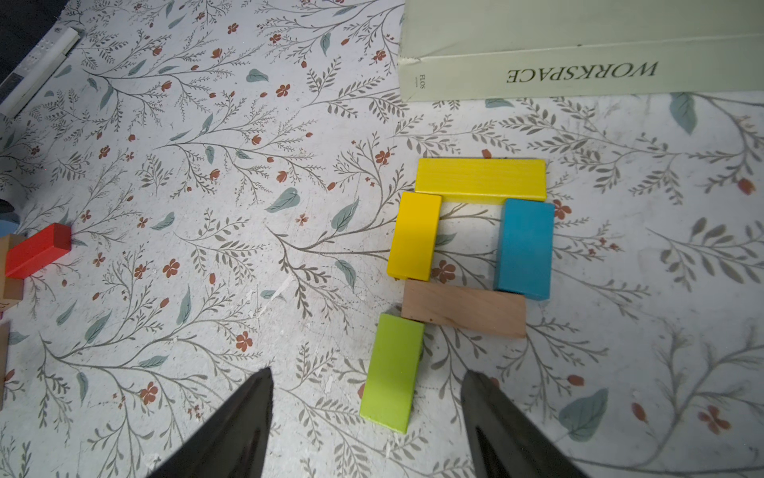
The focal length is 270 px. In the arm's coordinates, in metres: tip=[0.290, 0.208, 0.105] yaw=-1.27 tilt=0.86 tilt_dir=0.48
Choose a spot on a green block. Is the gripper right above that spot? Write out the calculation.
Green block: at (393, 373)
Spot straight below the gripper: (397, 371)
Gap right in the image ≈ -0.003 m
Gap up in the image ≈ 0.000 m
Image right, in the arm's axes = (cos(yaw), sin(yaw)) = (cos(-1.27), sin(-1.27)) = (0.296, -0.955)
Image up, in the arm's axes = (-sin(yaw), cos(yaw)) = (0.955, 0.296)
Move = gap right * image right + gap up * image up = -0.003 * (0.296, -0.955) + 0.000 * (0.955, 0.296) = (-0.001, 0.003) m
Target = tip + move = (0.290, 0.208) + (-0.001, 0.003) = (0.289, 0.211) m
Distance to move = sqrt((-0.001)^2 + 0.003^2) = 0.003 m
Lined up (within 0.02 m)? 0.003 < 0.02, so yes
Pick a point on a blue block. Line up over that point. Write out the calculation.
Blue block: at (524, 248)
Spot straight below the gripper: (397, 371)
Gap right in the image ≈ 0.086 m
Gap up in the image ≈ 0.071 m
Image right, in the arm's axes = (cos(yaw), sin(yaw)) = (cos(-1.27), sin(-1.27)) = (0.296, -0.955)
Image up, in the arm's axes = (-sin(yaw), cos(yaw)) = (0.955, 0.296)
Move = gap right * image right + gap up * image up = 0.086 * (0.296, -0.955) + 0.071 * (0.955, 0.296) = (0.093, -0.061) m
Target = tip + move = (0.290, 0.208) + (0.093, -0.061) = (0.383, 0.147) m
Distance to move = sqrt(0.093^2 + (-0.061)^2) = 0.111 m
Lined up to begin with (within 0.02 m)? 0.111 >= 0.02, so no
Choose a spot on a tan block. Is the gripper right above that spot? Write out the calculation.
Tan block: at (462, 308)
Spot straight below the gripper: (397, 371)
Gap right in the image ≈ 0.044 m
Gap up in the image ≈ 0.036 m
Image right, in the arm's axes = (cos(yaw), sin(yaw)) = (cos(-1.27), sin(-1.27)) = (0.296, -0.955)
Image up, in the arm's axes = (-sin(yaw), cos(yaw)) = (0.955, 0.296)
Move = gap right * image right + gap up * image up = 0.044 * (0.296, -0.955) + 0.036 * (0.955, 0.296) = (0.047, -0.031) m
Target = tip + move = (0.290, 0.208) + (0.047, -0.031) = (0.337, 0.177) m
Distance to move = sqrt(0.047^2 + (-0.031)^2) = 0.056 m
Lined up (within 0.02 m)? 0.056 >= 0.02, so no
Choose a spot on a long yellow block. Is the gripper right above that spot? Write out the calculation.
Long yellow block: at (480, 179)
Spot straight below the gripper: (397, 371)
Gap right in the image ≈ 0.065 m
Gap up in the image ≈ 0.121 m
Image right, in the arm's axes = (cos(yaw), sin(yaw)) = (cos(-1.27), sin(-1.27)) = (0.296, -0.955)
Image up, in the arm's axes = (-sin(yaw), cos(yaw)) = (0.955, 0.296)
Move = gap right * image right + gap up * image up = 0.065 * (0.296, -0.955) + 0.121 * (0.955, 0.296) = (0.135, -0.026) m
Target = tip + move = (0.290, 0.208) + (0.135, -0.026) = (0.425, 0.182) m
Distance to move = sqrt(0.135^2 + (-0.026)^2) = 0.137 m
Lined up (within 0.02 m)? 0.137 >= 0.02, so no
